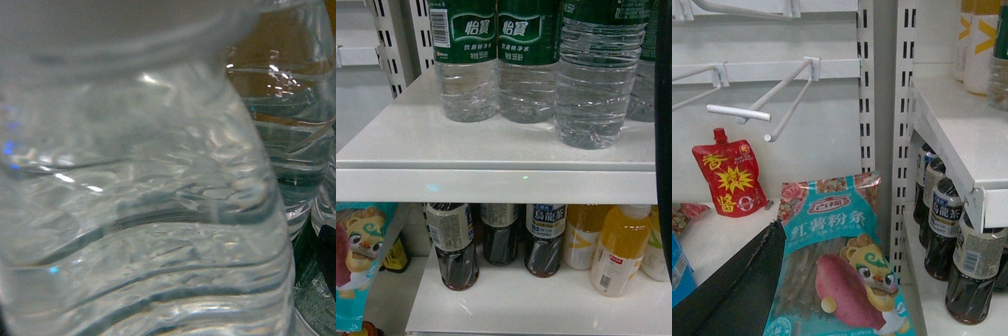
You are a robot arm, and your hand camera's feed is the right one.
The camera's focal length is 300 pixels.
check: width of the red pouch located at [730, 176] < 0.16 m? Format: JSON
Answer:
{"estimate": true}
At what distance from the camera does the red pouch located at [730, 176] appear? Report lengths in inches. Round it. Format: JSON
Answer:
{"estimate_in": 21}
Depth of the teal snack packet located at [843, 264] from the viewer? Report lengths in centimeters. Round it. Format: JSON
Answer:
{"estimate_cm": 40}
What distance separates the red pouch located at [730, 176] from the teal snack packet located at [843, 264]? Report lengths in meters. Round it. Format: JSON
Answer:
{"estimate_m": 0.28}
